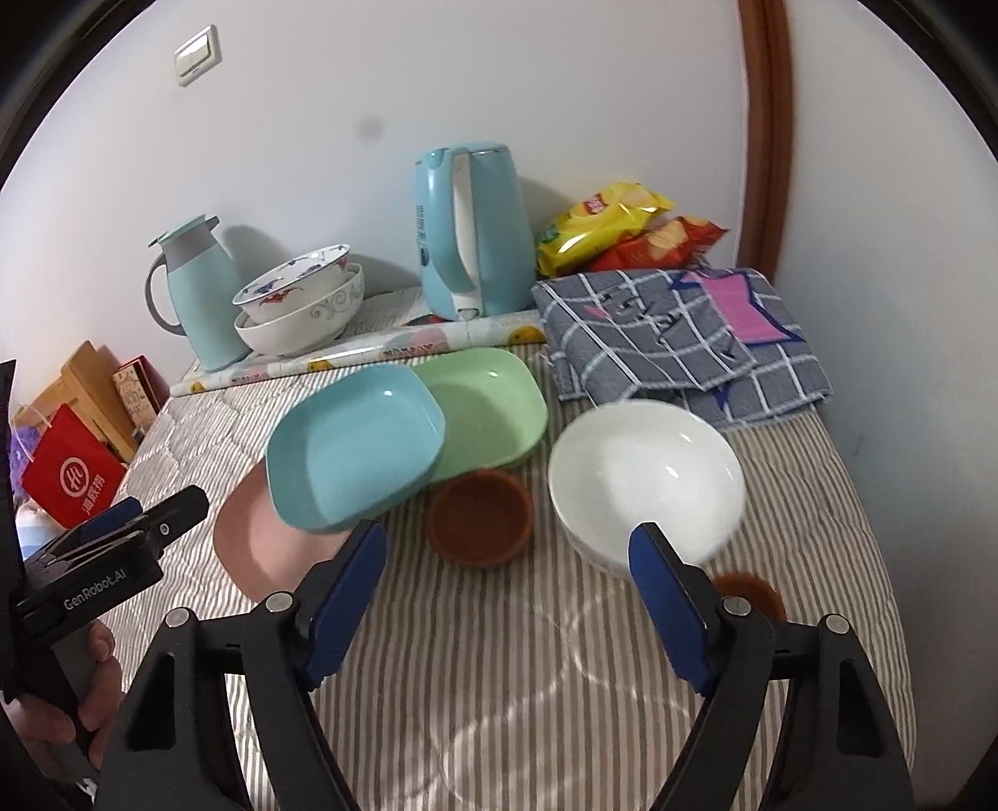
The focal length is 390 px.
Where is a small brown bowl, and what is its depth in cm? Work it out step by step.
Position in the image: (479, 516)
Edge pixels: (427, 514), (533, 522)
Span in the image = sqrt((533 - 427)^2 + (522 - 514)^2) = 106 px
Actual span ≈ 7.1 cm
Depth = focal length * actual span / span in the image = 390 * 7.1 / 106 = 26.1 cm
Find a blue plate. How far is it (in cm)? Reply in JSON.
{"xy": [355, 448], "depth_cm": 29.1}
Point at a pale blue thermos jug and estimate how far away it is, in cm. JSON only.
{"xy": [203, 280], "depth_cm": 39.8}
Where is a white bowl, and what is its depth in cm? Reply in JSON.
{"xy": [632, 463], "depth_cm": 25.7}
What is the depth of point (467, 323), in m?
0.397
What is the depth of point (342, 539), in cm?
25.9
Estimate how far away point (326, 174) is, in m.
0.423
